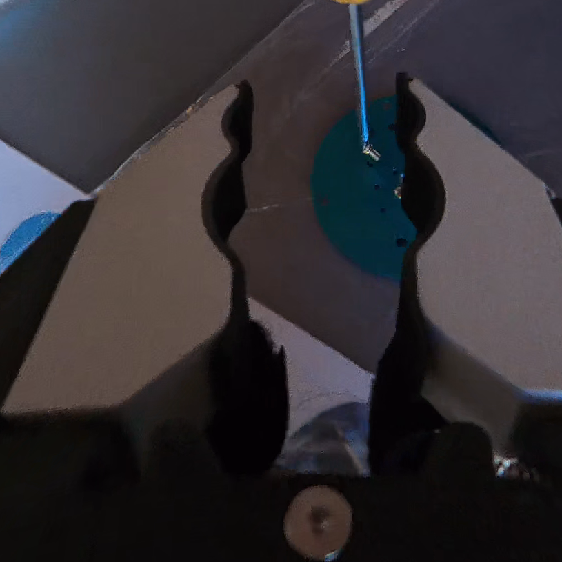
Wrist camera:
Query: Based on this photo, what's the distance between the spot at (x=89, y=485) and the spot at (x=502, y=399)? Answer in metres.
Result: 0.045
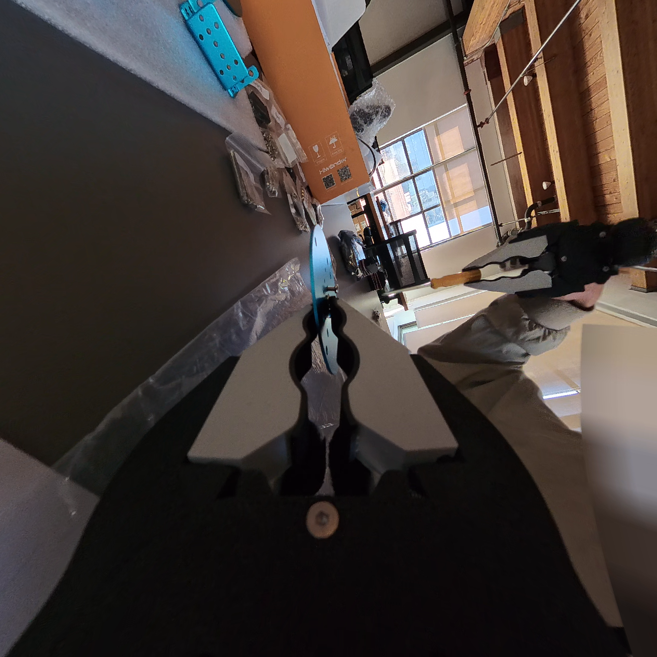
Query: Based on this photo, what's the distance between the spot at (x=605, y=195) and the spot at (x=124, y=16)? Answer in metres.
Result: 5.261
